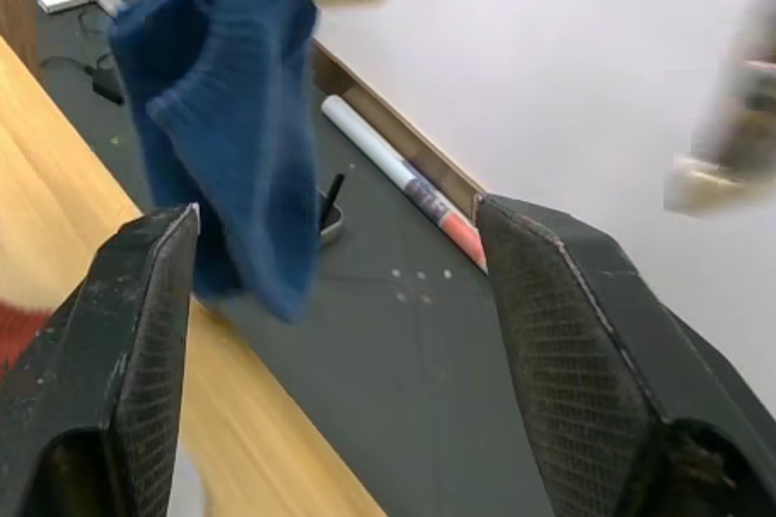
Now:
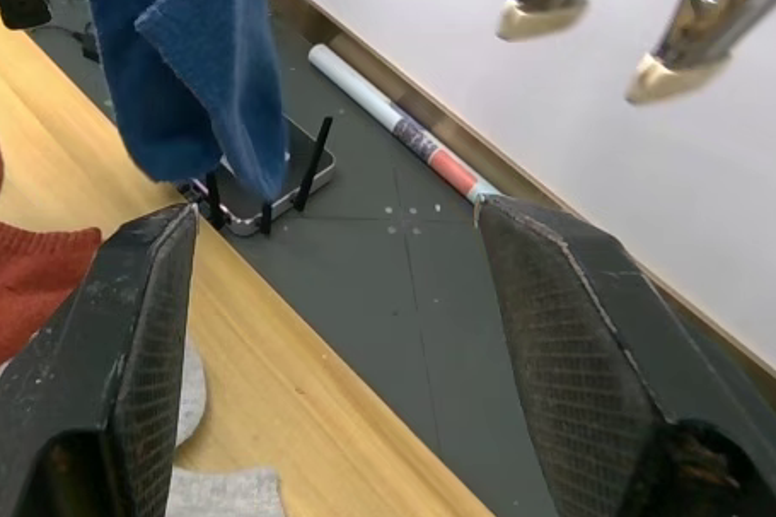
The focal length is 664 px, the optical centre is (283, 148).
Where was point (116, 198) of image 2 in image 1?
hidden
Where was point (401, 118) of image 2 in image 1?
[414, 177]
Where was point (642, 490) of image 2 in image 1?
on the gripper
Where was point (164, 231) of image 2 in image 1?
on the gripper
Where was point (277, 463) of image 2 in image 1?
out of view
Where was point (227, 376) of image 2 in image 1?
[230, 502]
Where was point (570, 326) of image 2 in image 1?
on the gripper
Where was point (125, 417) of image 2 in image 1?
on the gripper
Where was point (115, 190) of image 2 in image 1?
hidden
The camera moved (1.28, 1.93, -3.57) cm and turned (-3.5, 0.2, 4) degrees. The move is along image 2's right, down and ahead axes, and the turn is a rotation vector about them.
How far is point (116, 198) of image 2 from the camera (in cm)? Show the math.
Same point in image 1: hidden, so can't triangulate
Estimated depth ≈ 35.9 cm
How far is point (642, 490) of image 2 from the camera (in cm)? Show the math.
Same point in image 1: it moves with the camera, so can't triangulate
Estimated depth ≈ 6.0 cm
